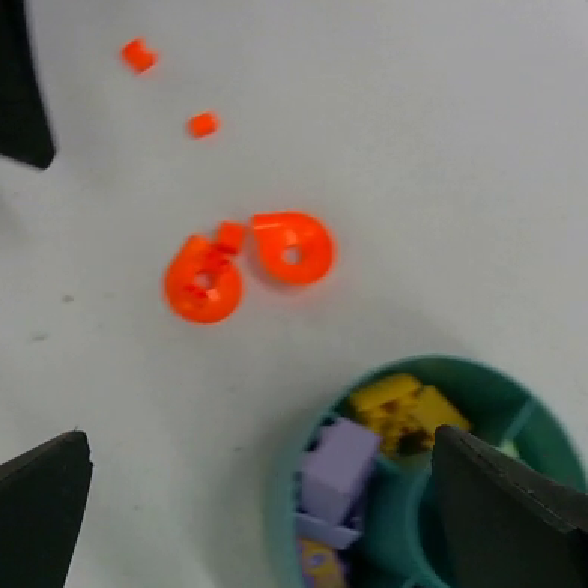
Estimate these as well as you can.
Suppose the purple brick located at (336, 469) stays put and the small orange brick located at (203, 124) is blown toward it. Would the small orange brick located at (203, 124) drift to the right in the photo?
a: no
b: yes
b
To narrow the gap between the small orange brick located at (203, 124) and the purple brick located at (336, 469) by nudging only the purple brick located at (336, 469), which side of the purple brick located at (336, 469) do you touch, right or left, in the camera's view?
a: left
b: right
b
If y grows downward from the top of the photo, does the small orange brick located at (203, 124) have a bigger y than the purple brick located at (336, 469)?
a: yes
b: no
b
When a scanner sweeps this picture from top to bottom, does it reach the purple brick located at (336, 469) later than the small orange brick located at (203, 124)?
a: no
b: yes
b
